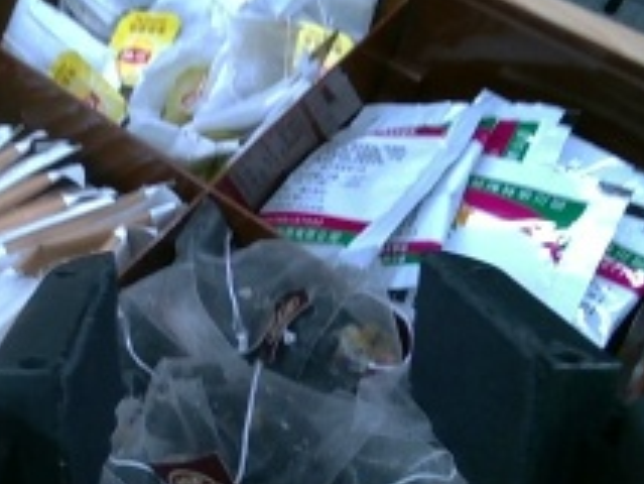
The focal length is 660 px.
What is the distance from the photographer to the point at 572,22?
13.19 inches

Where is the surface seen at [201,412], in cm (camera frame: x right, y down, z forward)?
(-3.0, 4.2, 15.9)

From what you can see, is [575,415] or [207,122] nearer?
[575,415]

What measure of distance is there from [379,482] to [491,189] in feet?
0.345

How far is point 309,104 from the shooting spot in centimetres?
23.5

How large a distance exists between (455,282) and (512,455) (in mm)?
24

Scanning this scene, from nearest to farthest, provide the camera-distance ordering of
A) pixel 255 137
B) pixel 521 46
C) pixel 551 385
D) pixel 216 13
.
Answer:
1. pixel 551 385
2. pixel 255 137
3. pixel 216 13
4. pixel 521 46

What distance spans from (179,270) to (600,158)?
15.2cm

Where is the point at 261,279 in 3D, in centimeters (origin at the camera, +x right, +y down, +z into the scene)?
(-1.7, 1.1, 18.3)

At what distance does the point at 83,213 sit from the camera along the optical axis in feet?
0.603

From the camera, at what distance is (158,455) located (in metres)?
0.153

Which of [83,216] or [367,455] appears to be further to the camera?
[83,216]

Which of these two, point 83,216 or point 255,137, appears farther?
point 255,137

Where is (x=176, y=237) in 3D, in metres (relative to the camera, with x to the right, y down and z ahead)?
(-0.043, -0.001, 0.192)

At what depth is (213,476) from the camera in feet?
0.489

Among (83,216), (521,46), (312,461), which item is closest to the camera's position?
(312,461)

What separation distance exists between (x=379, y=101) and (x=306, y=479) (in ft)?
0.572

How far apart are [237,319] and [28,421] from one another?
4.38 inches

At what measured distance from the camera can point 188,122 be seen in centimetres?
22.2

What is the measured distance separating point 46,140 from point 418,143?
128mm

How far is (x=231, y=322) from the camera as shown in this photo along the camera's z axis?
17.7cm

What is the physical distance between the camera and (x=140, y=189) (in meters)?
0.190

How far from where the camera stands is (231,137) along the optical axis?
22.2cm
